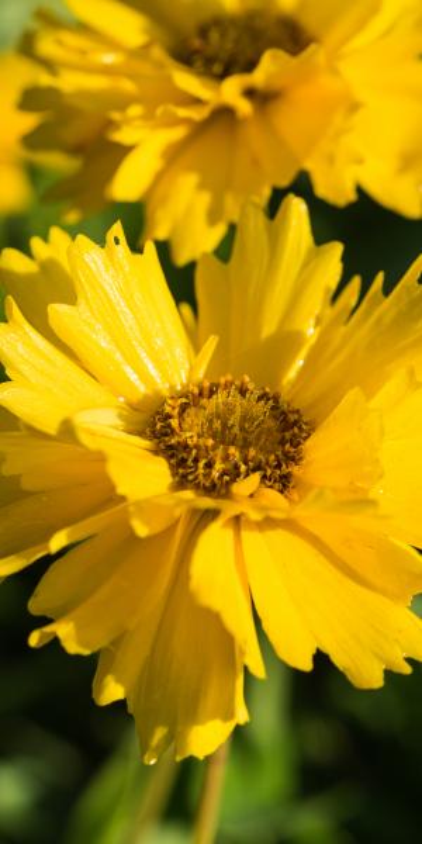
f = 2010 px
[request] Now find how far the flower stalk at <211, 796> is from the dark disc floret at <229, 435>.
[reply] They're about 3.3 cm apart.
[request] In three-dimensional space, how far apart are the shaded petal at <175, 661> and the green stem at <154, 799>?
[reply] Roughly 2.7 cm.
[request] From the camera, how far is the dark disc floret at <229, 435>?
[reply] About 18.5 cm from the camera.
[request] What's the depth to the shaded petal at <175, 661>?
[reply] The depth is 16.8 cm.
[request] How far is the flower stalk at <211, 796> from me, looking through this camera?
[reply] The depth is 17.8 cm.
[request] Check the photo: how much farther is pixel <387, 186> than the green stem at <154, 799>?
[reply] Around 2.9 cm deeper.
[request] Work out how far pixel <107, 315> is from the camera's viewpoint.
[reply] It's roughly 18.4 cm from the lens.
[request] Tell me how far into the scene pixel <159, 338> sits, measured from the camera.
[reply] About 18.9 cm.
